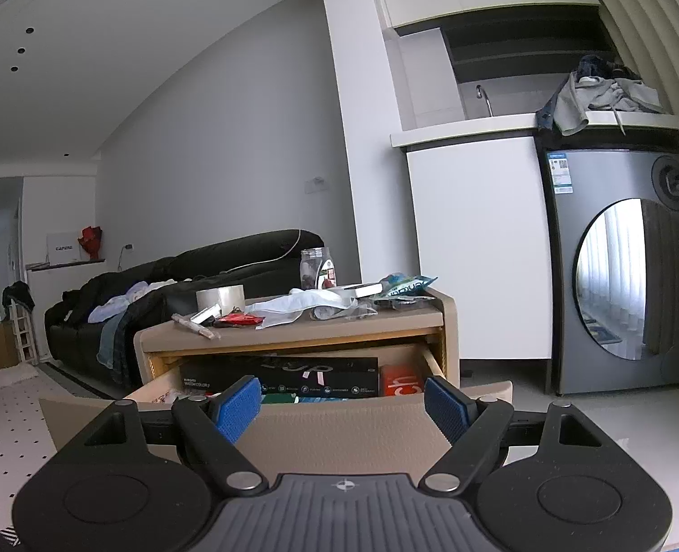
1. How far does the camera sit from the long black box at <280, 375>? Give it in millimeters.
about 385 mm
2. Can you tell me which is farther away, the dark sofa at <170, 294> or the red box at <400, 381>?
the dark sofa
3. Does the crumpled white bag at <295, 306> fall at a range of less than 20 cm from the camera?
no
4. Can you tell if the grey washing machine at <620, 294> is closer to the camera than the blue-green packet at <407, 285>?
no
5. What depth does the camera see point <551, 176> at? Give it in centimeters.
about 83.4 cm
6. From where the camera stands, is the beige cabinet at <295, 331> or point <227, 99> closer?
the beige cabinet at <295, 331>
